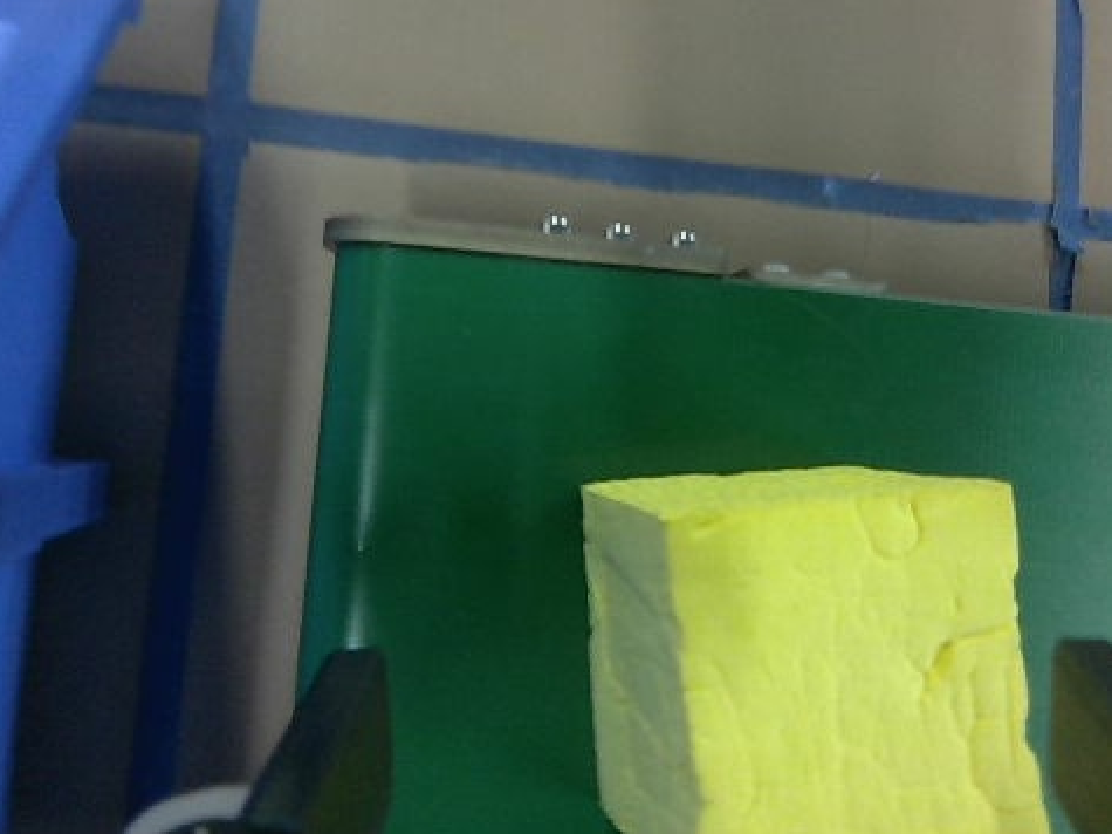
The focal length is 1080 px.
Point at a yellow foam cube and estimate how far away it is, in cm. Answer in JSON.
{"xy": [811, 675], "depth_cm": 15.9}
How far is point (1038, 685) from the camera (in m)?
0.231
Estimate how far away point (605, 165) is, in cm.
29.7
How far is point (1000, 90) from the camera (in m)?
0.329
